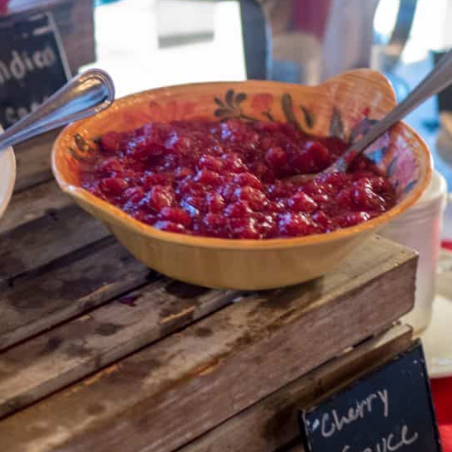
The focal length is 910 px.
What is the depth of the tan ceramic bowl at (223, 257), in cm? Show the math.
Endpoints: (59, 188), (433, 157)
Real span ≈ 31.6 cm
Span in pixels = √((433 - 59)² + (188 - 157)²) = 375 px
Distance from the camera = focal length × real span / span in pixels = 910 × 31.6 / 375 = 76.7 cm
